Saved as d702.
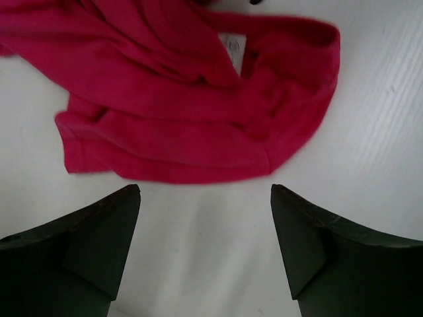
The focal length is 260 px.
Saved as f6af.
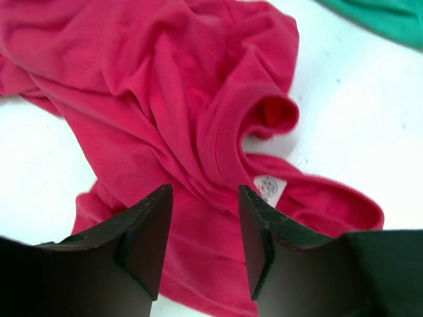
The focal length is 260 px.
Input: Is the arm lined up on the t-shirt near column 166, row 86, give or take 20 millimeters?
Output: No
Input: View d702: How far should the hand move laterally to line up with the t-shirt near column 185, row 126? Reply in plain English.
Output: For the t-shirt near column 185, row 126: 18 millimeters to the left.
